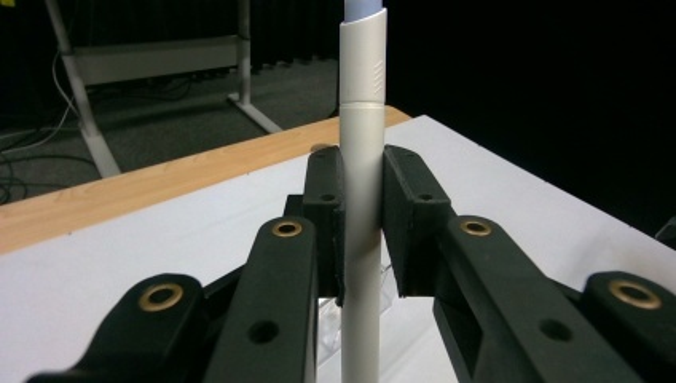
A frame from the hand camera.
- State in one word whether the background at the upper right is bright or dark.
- Dark
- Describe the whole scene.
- A black two-fingered gripper holds a pale, upright, pen-like object above a table with a white surface and a wooden edge. A clear transparent item lies on the table behind the gripper. In the background there are metal legs, cables on a grey floor and a dark backdrop.
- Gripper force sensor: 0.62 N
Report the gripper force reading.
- 0.62 N
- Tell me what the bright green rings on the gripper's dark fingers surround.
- The rings are brass-coloured, not green; they surround holes.
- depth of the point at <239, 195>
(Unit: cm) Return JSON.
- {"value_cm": 43.7}
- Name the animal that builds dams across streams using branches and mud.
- Beavers build dams across streams using branches and mud.
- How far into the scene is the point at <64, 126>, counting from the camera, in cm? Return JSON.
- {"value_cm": 165.2}
